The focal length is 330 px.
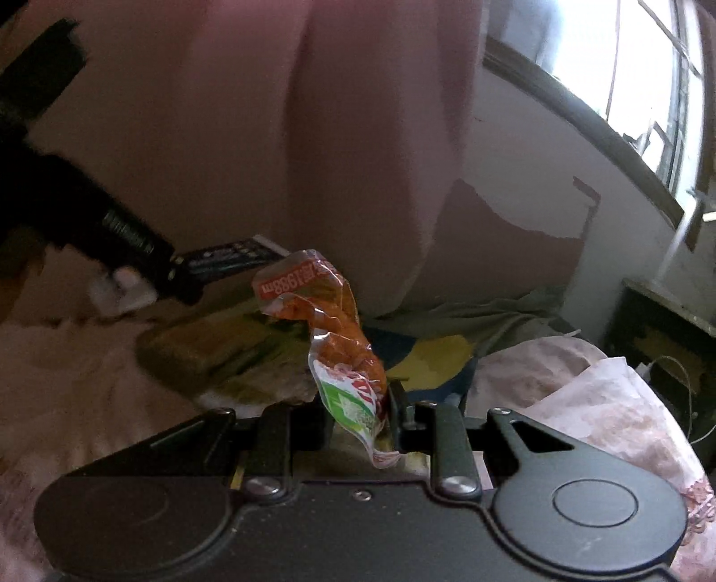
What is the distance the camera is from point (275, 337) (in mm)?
456

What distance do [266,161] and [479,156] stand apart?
0.345 m

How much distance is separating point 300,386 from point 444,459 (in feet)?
0.893

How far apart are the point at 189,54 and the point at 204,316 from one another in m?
0.374

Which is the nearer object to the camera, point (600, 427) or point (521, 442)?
point (521, 442)

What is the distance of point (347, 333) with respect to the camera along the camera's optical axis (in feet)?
0.474

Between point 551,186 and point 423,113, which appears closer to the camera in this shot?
point 423,113

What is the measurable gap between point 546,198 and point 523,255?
0.397ft

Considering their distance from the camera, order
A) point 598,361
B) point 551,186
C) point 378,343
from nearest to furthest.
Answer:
point 598,361
point 378,343
point 551,186

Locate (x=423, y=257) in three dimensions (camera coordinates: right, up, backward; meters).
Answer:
(0.070, 0.060, -0.384)

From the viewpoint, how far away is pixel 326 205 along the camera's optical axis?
41.5cm

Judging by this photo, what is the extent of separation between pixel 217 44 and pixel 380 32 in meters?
0.212

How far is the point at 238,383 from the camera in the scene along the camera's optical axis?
286 mm

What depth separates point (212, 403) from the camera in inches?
9.68

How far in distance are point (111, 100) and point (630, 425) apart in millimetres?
778

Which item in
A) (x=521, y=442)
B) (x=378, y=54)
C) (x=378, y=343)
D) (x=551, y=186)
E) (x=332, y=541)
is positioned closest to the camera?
(x=332, y=541)

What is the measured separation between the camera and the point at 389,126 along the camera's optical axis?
341 millimetres

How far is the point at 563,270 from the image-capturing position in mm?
604

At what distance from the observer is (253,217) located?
45.0 cm

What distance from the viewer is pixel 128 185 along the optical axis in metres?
0.376

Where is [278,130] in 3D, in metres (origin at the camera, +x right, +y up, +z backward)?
(-0.111, 0.234, -0.384)

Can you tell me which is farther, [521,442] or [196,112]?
[196,112]

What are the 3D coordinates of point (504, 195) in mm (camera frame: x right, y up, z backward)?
(249, 200, -530)
